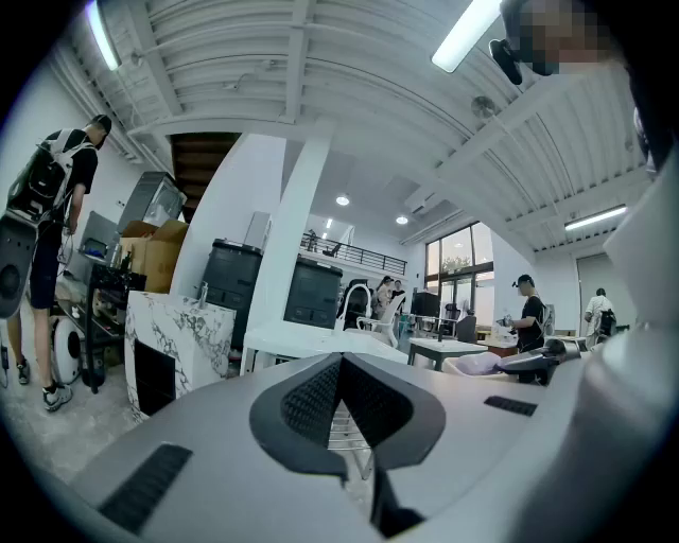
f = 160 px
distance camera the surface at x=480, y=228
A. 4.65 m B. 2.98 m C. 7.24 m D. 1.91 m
A
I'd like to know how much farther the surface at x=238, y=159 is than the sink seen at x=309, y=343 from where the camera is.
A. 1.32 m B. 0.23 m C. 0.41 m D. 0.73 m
D
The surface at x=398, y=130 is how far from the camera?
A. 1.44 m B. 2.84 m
A
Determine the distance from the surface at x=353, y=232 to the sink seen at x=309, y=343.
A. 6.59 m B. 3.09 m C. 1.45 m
A
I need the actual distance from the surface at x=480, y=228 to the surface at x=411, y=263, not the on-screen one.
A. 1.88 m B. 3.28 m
B
